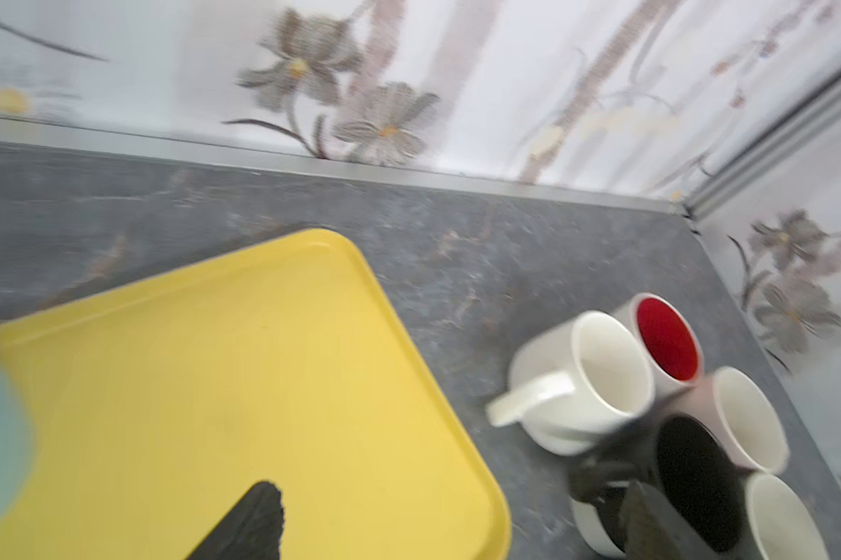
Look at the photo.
Suppose the planner mirrors the frame horizontally. Which side, left or right, holds the white mug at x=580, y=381?

left

With pixel x increasing to the right, is the image centre's x minus the white mug's x-coordinate positive or negative?

negative

